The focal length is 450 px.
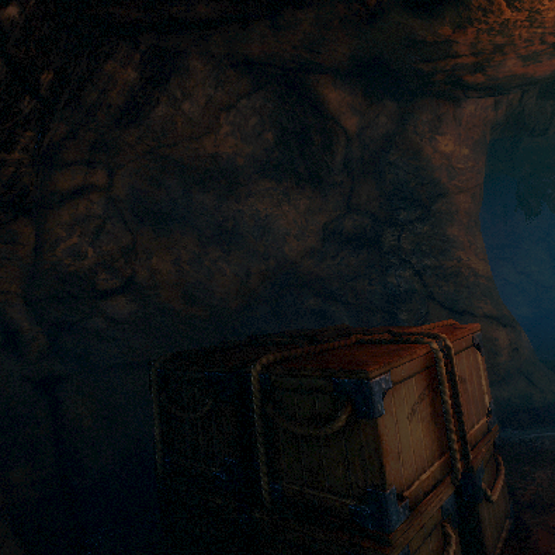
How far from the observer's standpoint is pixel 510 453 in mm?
5735

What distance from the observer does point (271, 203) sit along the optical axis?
7236 mm

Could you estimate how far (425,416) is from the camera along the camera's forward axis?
10.4ft

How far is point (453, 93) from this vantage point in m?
6.63

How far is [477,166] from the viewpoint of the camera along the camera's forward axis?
7531 mm

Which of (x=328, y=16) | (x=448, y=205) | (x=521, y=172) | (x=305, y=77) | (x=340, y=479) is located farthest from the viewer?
(x=521, y=172)

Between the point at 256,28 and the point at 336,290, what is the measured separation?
183 inches

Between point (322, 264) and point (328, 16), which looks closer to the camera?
point (328, 16)

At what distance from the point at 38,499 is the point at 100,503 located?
769 mm

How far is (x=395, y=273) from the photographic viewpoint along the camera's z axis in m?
7.97

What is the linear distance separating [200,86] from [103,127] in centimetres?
136

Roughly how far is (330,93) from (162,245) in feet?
10.9

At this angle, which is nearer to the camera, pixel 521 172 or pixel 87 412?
pixel 87 412

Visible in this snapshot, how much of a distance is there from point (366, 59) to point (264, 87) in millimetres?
1433

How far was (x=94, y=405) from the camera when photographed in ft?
17.6

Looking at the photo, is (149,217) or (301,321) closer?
(149,217)

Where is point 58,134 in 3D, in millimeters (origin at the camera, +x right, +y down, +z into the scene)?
(-2437, -1604, 4718)

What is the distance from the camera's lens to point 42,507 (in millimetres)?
4333

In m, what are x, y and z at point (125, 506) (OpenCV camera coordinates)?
(-1.64, 2.42, 5.11)

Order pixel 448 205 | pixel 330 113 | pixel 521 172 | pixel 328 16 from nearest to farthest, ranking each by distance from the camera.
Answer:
pixel 328 16 → pixel 330 113 → pixel 448 205 → pixel 521 172

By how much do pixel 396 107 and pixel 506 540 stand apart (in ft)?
19.1

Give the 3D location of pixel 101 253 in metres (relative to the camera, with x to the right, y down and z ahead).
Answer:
(-2.26, -0.33, 5.68)

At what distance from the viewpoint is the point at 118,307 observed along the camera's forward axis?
236 inches
